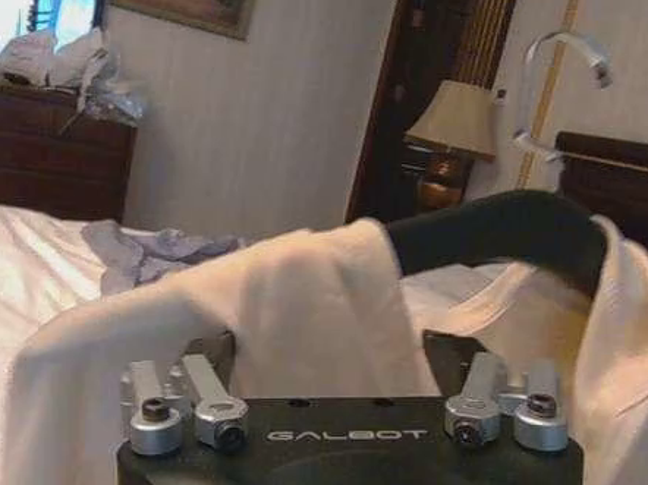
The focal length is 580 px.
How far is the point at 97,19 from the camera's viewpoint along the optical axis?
10.115 feet

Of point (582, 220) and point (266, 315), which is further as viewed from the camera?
point (582, 220)

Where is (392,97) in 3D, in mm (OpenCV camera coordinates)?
(455, -975, 3853)

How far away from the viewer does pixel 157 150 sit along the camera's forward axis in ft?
11.381

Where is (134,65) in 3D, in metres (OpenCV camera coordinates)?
(-1.107, -1.036, 3.274)

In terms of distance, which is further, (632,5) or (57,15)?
(57,15)

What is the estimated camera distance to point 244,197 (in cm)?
378.3

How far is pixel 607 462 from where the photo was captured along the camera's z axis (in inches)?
10.45

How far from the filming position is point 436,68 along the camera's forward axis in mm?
3724

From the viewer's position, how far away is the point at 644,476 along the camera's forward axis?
274 millimetres

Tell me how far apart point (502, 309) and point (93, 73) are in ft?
9.303

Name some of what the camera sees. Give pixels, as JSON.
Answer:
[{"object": "hanger", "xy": [502, 235]}]

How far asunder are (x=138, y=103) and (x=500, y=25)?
6.115 feet

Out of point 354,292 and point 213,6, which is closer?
point 354,292

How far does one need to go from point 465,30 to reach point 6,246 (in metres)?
2.605

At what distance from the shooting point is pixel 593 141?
2242mm

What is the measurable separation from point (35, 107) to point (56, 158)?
26.4cm

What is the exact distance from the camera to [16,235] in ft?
4.430
